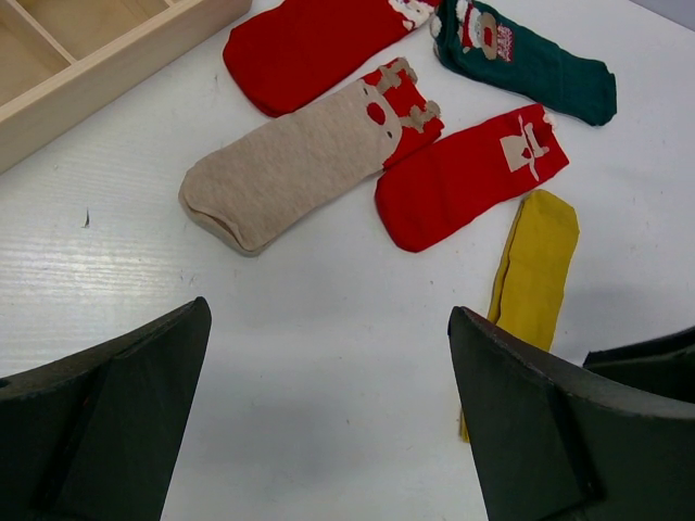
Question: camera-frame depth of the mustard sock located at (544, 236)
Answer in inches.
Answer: 17.4

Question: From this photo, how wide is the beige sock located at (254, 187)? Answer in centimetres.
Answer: 7.6

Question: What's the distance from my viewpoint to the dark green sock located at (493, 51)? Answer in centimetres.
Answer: 44.7

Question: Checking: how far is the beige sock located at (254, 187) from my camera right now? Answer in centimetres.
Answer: 32.2

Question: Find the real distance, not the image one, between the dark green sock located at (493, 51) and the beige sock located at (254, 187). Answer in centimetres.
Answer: 30.7

